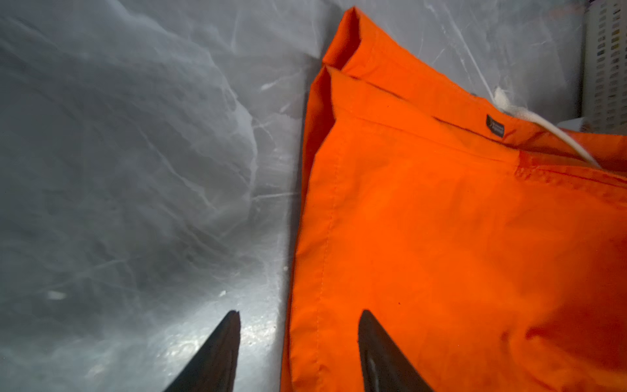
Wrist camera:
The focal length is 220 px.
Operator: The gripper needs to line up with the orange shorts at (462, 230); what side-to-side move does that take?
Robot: 0.15 metres to the right
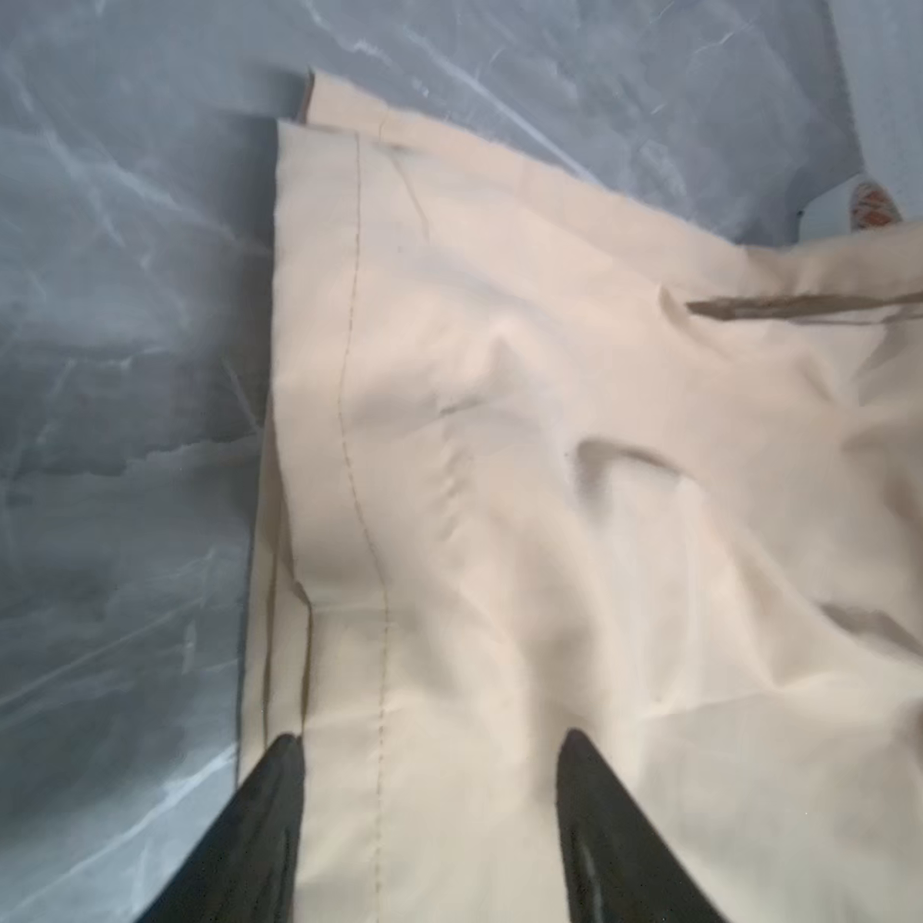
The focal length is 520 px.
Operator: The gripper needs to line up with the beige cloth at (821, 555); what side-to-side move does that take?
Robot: 0.17 metres to the right
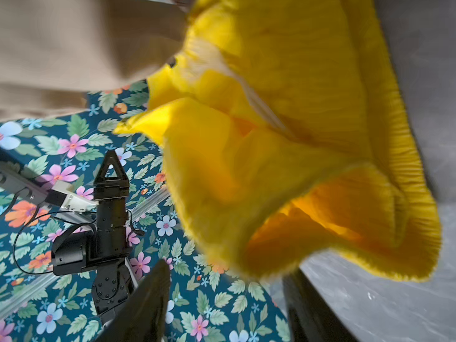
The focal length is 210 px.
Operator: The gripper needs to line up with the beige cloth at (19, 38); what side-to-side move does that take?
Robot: 0.05 metres to the left
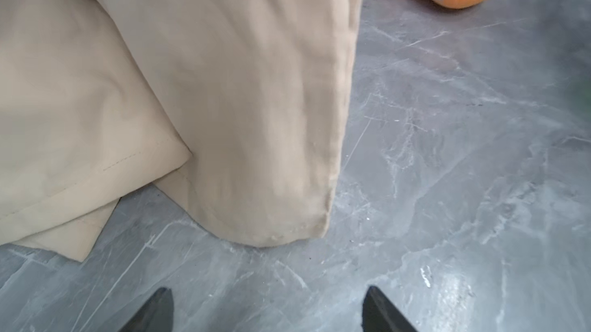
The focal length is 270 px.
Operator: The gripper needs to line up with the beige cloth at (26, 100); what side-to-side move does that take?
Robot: 0.15 metres to the left
